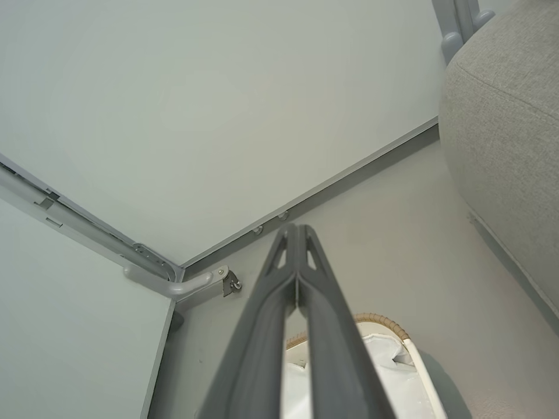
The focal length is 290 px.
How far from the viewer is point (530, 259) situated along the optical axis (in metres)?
0.265

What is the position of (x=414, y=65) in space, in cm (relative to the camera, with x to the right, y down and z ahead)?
(26.7, -28.4, 54.5)

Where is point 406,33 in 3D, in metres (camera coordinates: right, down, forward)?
(0.234, -0.325, 0.509)

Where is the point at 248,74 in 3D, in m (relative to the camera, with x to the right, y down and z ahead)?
(-0.058, -0.261, 0.546)

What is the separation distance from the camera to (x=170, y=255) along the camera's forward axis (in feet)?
2.820

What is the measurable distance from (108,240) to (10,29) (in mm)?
489

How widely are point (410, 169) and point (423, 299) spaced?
12.71 inches

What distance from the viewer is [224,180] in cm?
70.1

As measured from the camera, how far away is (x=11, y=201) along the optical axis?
22.63 inches

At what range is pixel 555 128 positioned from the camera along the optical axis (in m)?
0.192

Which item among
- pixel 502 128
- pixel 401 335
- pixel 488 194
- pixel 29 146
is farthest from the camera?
pixel 29 146

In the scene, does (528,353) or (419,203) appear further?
(419,203)

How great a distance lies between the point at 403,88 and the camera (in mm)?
573

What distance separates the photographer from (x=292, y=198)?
74.7 centimetres

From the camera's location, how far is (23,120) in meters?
0.571

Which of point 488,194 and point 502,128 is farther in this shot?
point 488,194

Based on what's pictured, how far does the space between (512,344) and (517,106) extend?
0.314 metres

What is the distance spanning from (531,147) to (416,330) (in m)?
0.334

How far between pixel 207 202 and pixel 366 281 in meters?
0.435

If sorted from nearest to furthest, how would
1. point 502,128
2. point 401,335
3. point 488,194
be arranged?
point 502,128 → point 488,194 → point 401,335

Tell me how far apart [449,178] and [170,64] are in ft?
1.953

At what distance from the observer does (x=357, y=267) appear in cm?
58.7
